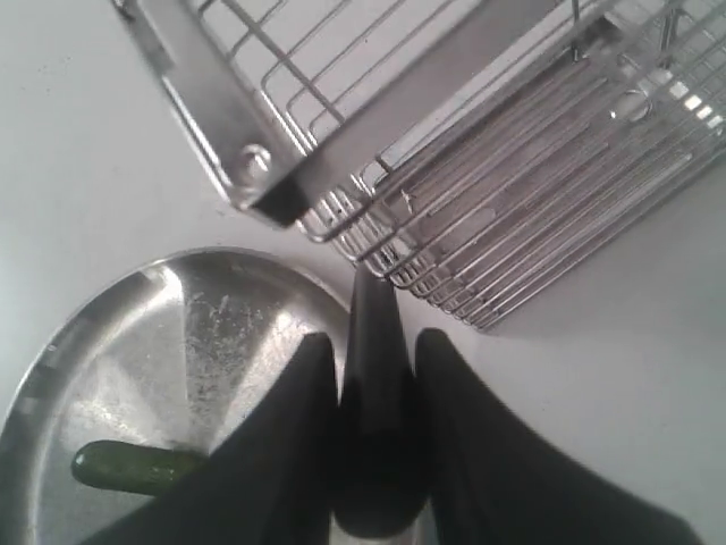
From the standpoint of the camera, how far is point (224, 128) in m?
0.102

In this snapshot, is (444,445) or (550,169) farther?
(550,169)

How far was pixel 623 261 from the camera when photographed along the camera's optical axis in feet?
0.907

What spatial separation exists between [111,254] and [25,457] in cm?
13.0

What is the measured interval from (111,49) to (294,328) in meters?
0.296

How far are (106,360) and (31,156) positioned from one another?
19.5 cm

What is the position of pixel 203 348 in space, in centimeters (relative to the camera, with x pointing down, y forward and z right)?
(5.6, 31.8, -9.0)

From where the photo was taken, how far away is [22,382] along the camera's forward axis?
0.336m

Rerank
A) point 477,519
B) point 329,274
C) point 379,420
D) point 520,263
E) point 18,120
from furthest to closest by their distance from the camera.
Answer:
point 18,120, point 329,274, point 520,263, point 379,420, point 477,519

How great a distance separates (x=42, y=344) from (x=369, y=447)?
34.9 centimetres

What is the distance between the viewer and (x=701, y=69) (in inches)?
11.51

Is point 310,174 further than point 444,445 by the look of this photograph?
Yes

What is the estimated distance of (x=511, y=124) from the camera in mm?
314

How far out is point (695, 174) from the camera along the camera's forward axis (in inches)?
11.00

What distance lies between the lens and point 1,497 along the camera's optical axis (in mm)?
317

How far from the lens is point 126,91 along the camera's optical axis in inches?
16.79

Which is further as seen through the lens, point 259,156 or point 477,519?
point 259,156

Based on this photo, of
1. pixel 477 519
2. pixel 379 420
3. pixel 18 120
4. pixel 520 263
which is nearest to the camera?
pixel 477 519

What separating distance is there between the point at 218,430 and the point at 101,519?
83mm

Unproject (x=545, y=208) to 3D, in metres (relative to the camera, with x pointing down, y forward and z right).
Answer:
(-0.022, 0.294, 0.096)

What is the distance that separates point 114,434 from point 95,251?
12.5cm

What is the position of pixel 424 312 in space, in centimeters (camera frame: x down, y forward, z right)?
(3.4, 30.1, 3.4)

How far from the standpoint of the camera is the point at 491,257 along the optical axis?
0.292 metres
